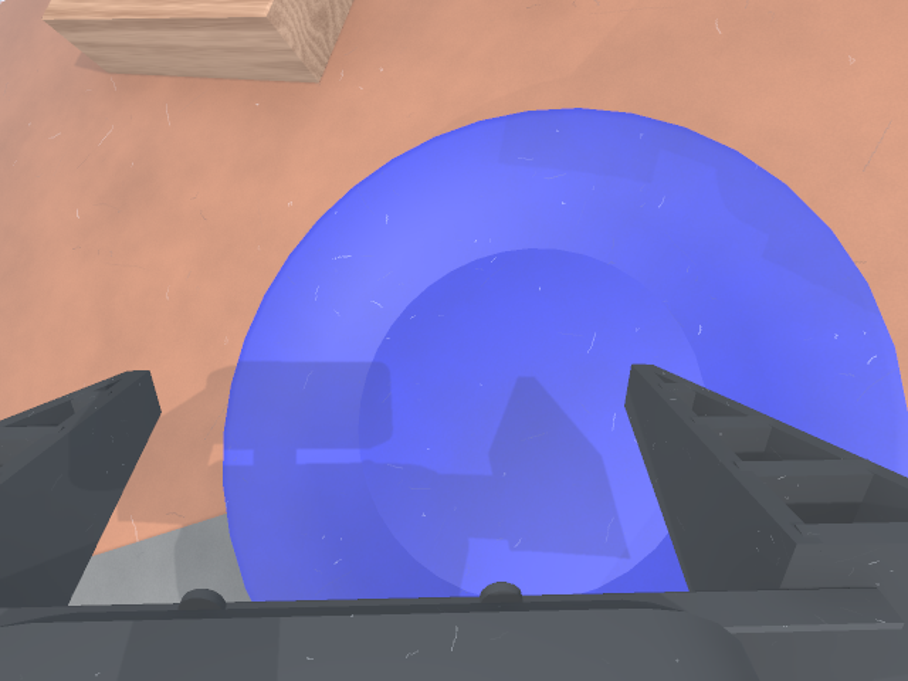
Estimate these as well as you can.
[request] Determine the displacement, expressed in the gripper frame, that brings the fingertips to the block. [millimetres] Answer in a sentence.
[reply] The block is 104 mm left, 67 mm up and 222 mm forward.
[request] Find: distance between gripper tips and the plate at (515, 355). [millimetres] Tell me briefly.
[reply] Distance is 89 mm.
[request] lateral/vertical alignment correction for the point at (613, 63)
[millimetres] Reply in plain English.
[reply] Needs 85 mm right and 58 mm up to point at the point at (613, 63).
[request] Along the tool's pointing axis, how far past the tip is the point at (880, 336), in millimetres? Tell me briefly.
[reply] The point at (880, 336): 24 mm.
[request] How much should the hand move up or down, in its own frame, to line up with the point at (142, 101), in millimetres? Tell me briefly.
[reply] Moving 31 mm up aligns it.
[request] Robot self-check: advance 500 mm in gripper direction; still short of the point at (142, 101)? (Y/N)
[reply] N
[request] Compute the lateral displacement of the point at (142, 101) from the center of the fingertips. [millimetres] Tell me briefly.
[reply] Something like 164 mm left.
